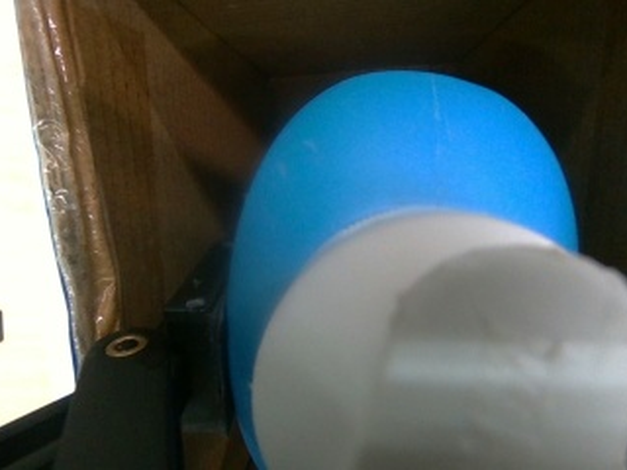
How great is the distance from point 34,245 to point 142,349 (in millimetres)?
240

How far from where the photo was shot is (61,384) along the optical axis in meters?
0.287

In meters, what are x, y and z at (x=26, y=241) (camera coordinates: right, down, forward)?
(-0.179, 0.004, 0.270)

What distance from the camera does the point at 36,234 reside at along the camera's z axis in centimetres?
26.8

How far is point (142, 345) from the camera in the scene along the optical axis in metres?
0.079

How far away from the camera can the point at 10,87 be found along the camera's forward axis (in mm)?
252

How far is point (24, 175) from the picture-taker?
0.262m

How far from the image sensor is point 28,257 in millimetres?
272

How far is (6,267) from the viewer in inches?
10.81

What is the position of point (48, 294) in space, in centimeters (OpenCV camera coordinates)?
(-16.9, 3.8, 27.5)

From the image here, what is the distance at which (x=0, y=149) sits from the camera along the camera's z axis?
0.854ft

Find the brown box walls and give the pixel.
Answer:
(161,147)
